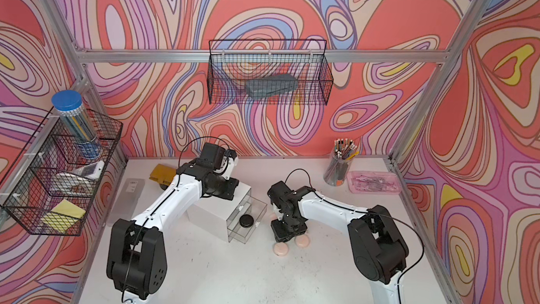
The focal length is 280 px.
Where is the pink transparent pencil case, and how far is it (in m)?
(360, 182), 1.139 m
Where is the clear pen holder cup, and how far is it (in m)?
(337, 173), 1.101 m
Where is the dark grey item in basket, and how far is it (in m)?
(267, 84), 0.896 m
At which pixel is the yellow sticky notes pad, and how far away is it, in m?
(65, 215), 0.640 m
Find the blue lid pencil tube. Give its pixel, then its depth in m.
(69, 105), 0.711 m
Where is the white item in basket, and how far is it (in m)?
(92, 171), 0.742 m
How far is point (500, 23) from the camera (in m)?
0.753
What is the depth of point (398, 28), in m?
0.868
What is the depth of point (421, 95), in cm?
104.1
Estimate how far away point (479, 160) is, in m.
0.811
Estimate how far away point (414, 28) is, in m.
0.866
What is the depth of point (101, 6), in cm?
81.7
